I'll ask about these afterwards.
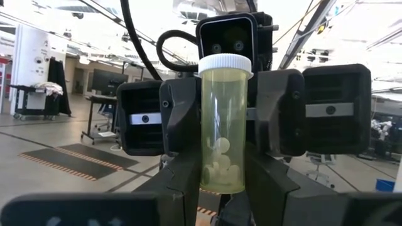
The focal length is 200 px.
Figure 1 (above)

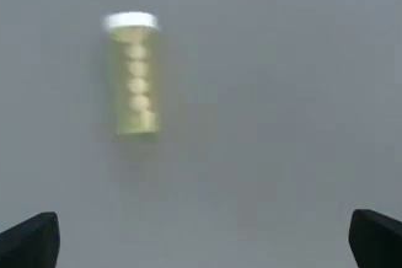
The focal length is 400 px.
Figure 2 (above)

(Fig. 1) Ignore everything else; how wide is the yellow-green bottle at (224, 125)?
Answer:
2.1 centimeters
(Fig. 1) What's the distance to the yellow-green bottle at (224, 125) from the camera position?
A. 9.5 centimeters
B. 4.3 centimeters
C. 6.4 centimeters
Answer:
A. 9.5 centimeters
